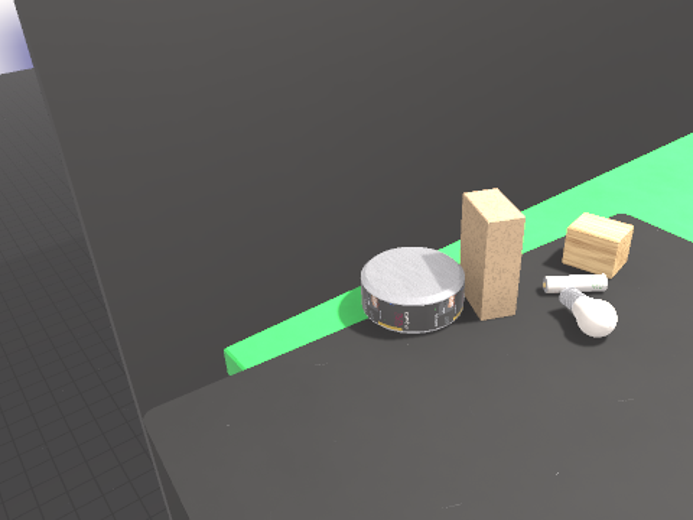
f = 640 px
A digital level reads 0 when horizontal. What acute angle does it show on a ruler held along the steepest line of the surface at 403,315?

90 deg

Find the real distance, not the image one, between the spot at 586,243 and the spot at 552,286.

5.7cm

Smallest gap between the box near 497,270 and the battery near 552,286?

3.6cm

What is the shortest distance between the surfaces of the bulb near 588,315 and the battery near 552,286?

1.6cm

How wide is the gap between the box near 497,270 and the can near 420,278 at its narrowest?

0.4cm

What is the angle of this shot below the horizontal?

31 deg

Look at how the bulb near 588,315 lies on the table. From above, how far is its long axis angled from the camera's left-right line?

69 deg

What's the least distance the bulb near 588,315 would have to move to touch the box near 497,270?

3.5cm

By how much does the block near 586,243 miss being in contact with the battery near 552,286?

1.3cm

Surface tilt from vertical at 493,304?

0 deg

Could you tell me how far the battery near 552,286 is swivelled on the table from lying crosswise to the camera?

0 deg

